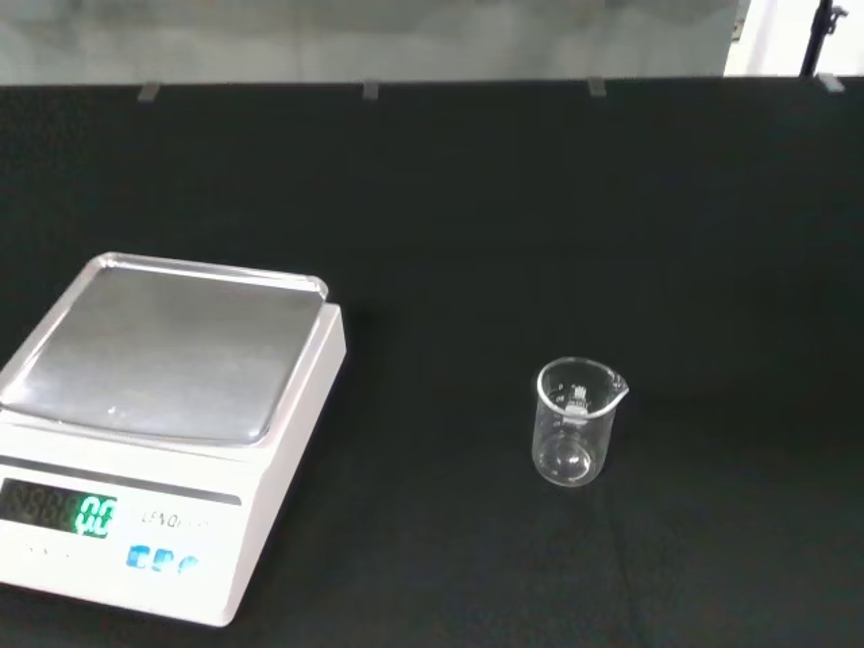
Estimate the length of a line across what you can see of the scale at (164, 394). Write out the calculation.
Real span ≈ 24.6 cm
Edge pixels: (121, 607), (193, 263)
Span in pixels = √((193 − 121)² + (607 − 263)²) = 351 px
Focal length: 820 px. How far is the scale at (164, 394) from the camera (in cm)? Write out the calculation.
Distance from the camera = focal length × real span ÷ span in pixels = 820 × 24.6 ÷ 351 = 57.5 cm
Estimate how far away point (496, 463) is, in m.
0.574
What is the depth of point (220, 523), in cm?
49.0
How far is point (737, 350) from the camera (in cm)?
65.6
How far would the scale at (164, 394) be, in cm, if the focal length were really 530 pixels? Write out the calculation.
Distance from the camera = focal length × real span ÷ span in pixels = 530 × 24.6 ÷ 351 = 37.1 cm
